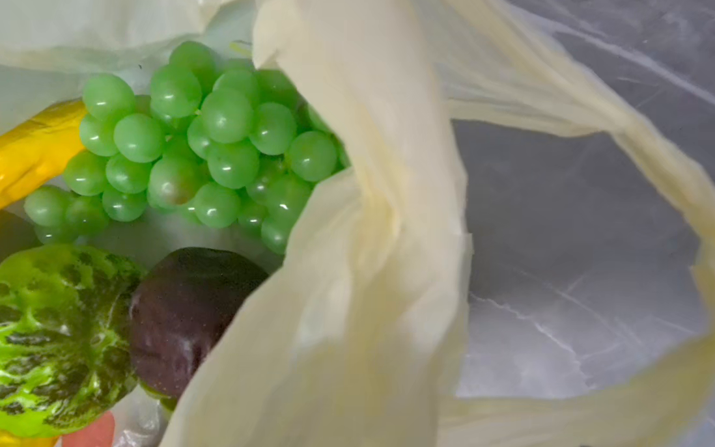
Point x=158, y=343 or point x=512, y=265: which one is farther away from the camera?
Answer: point x=512, y=265
Quick one: depth of point x=616, y=57? I need it in centimeters. Round it.
Answer: 18
Length of the straight line joining point x=512, y=265 and point x=616, y=57? I need it in centimeters. Round it.
Answer: 9
Find the depth of point x=110, y=175. I need it in centimeters. Round it.
Answer: 18
In this picture, how far from the camera is point x=573, y=233? I need it in centimeters. Round it.
Answer: 18
